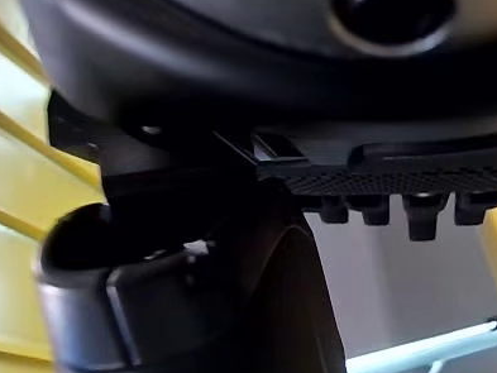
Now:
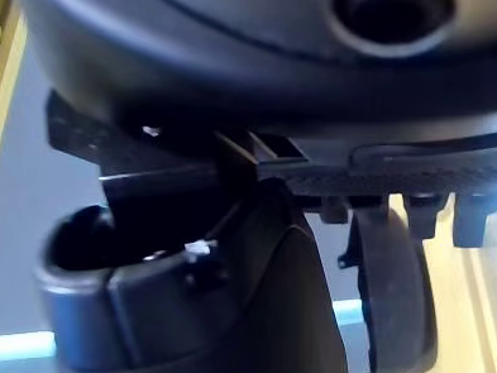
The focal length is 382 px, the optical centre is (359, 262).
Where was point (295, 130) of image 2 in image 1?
on the gripper
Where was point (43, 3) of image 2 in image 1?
on the gripper
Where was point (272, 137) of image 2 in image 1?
on the gripper
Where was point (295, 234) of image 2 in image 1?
on the gripper
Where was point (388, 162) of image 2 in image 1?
on the gripper
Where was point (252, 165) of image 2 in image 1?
on the gripper
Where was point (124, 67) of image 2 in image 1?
on the gripper
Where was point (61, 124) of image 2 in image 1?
on the gripper
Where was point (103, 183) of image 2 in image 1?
on the gripper
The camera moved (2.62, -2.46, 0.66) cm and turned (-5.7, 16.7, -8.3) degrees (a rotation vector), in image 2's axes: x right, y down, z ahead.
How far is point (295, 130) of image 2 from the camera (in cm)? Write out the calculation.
Match in image 1: it moves with the camera, so can't triangulate
Estimated depth ≈ 5.6 cm
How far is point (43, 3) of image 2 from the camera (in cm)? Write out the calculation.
Match in image 1: it moves with the camera, so can't triangulate
Estimated depth ≈ 4.5 cm
